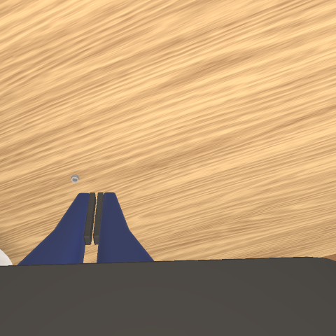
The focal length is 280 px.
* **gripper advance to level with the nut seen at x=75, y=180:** 19.9cm.
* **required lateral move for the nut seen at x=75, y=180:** Left.
